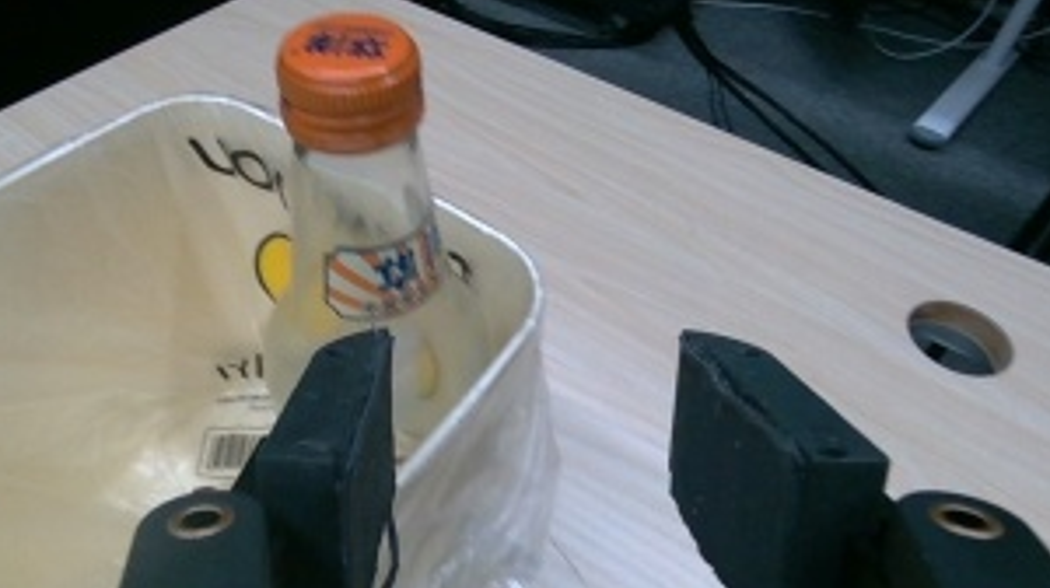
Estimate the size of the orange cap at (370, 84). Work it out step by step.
Physical size ~ 2.6 cm
Opposite edges: (281, 84), (421, 84)
Size in the image = 421 - 281 = 140 px
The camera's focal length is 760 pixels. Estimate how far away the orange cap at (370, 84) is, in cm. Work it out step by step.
Distance from the camera = focal length * physical size / size in the image = 760 * 2.6 / 140 = 14.1 cm
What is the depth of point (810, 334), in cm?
37.6
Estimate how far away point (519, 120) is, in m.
0.488
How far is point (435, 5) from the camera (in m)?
1.635
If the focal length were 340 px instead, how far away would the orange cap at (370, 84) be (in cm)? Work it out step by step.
Distance from the camera = focal length * physical size / size in the image = 340 * 2.6 / 140 = 6.3 cm
